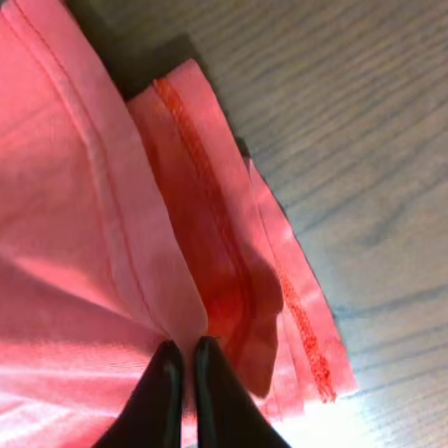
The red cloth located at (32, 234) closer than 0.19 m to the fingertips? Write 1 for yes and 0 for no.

1

